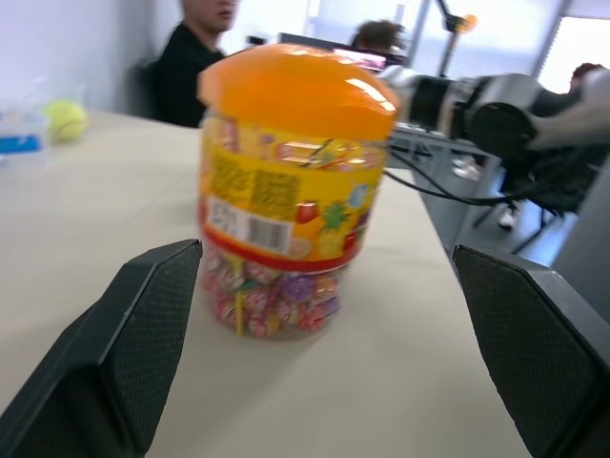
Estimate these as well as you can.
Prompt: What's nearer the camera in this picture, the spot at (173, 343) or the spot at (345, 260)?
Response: Should be the spot at (173, 343).

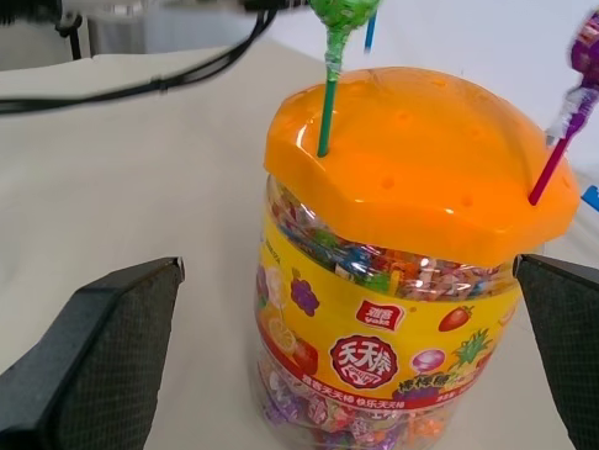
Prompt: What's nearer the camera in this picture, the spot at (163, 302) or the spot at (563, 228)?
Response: Should be the spot at (163, 302).

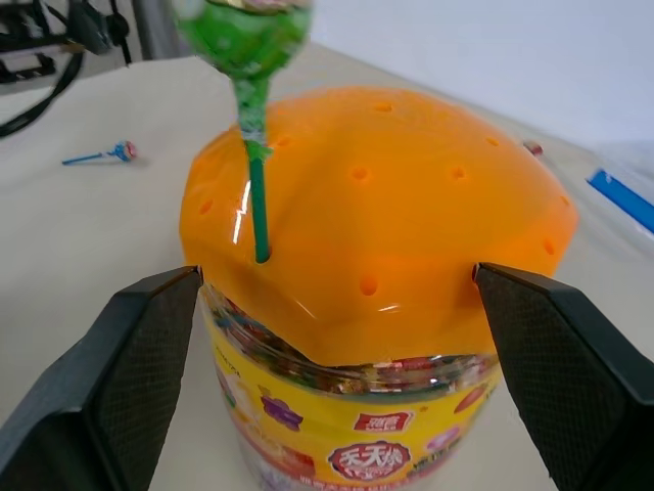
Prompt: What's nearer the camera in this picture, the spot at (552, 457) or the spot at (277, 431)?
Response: Should be the spot at (552, 457).

